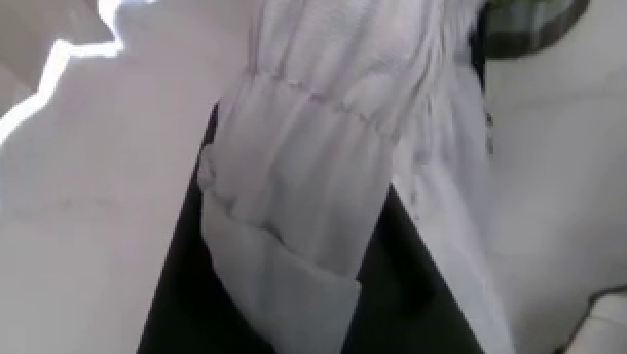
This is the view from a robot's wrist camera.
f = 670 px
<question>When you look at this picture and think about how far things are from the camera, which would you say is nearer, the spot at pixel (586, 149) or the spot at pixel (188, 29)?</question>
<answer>the spot at pixel (586, 149)</answer>
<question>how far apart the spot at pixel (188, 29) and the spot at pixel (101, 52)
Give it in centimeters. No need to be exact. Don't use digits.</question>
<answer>twenty centimetres</answer>
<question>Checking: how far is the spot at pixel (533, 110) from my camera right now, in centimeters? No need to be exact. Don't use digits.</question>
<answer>one hundred twenty-three centimetres</answer>
